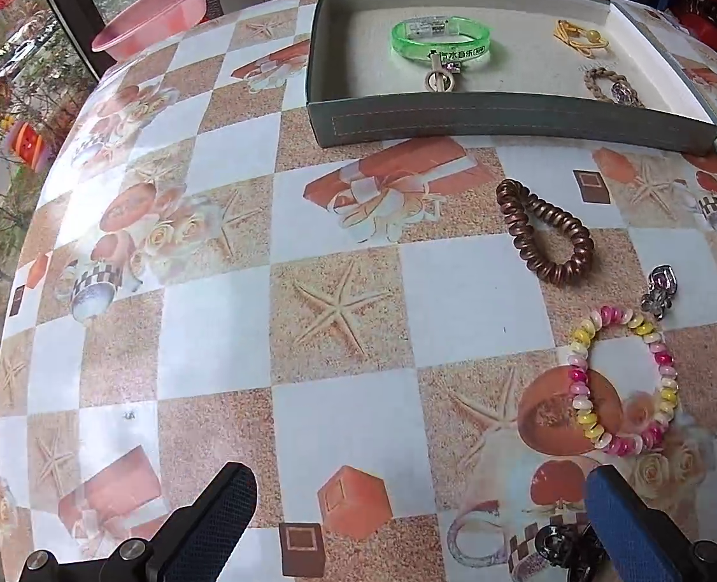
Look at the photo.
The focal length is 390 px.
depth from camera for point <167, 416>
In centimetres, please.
17.7
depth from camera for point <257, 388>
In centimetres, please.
17.6
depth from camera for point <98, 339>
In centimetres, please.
20.3
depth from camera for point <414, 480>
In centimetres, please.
14.9
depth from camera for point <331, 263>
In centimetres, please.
19.9
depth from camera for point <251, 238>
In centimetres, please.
21.3
